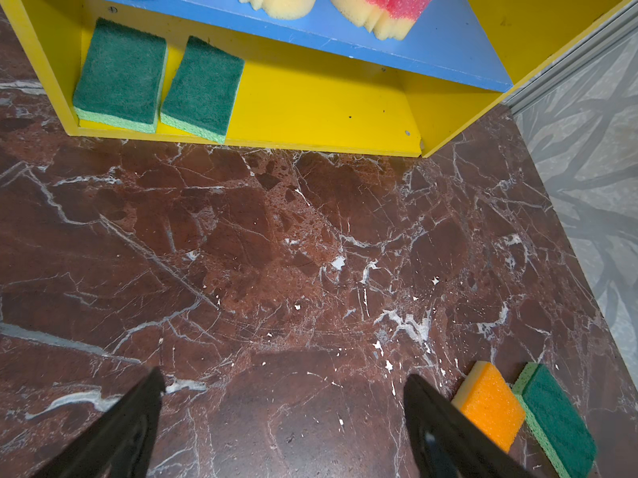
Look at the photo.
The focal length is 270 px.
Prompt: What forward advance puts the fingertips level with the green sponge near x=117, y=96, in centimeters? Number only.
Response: 24.0

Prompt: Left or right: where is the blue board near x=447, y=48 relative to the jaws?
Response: right

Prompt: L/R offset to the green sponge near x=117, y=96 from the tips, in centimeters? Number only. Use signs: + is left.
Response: 16.1

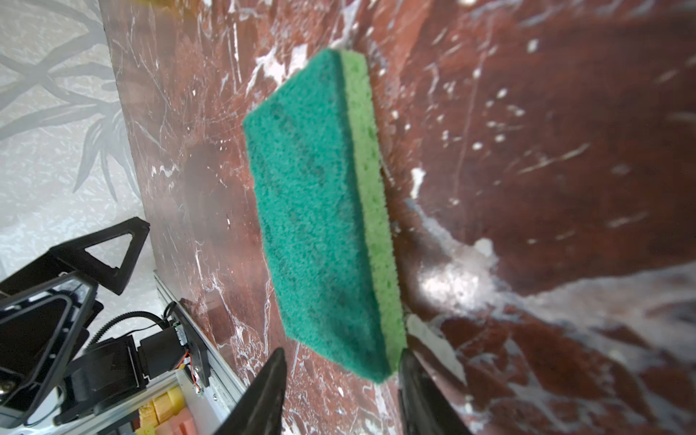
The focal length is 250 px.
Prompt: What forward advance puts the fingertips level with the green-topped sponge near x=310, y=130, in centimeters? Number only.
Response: 3.4

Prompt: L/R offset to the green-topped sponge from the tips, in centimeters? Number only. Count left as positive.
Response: 0.9

